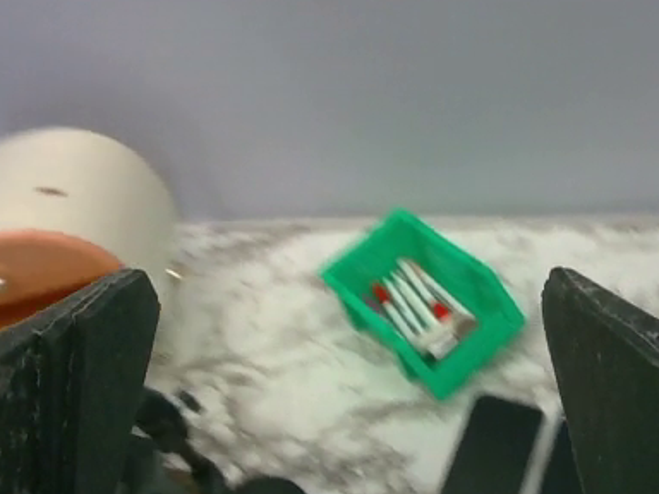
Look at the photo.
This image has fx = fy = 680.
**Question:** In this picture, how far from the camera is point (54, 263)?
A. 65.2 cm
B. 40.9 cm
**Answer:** A. 65.2 cm

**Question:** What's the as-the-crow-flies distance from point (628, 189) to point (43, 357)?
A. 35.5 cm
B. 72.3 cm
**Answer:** B. 72.3 cm

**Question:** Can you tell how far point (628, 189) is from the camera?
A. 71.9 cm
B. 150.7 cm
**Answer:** A. 71.9 cm

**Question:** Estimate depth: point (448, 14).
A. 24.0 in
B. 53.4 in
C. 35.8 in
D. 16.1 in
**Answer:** A. 24.0 in

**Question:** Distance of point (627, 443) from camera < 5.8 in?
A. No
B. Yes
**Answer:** B. Yes

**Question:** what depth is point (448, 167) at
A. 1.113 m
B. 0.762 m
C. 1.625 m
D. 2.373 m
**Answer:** B. 0.762 m

